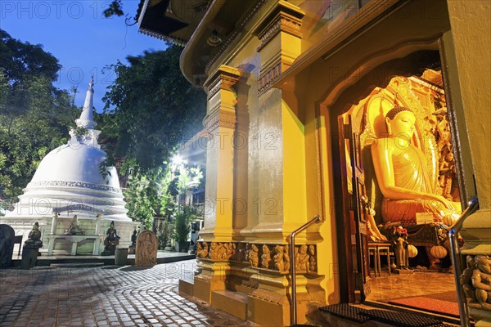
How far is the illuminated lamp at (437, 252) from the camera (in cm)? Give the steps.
Opposite edges: (429, 252), (447, 252)
True span: about 37.6 cm
Apparent span = 447 - 429 = 18 px
Focal length: about 330 px
Distance = focal length * true span / apparent span = 330 * 37.6 / 18 = 689.3 cm
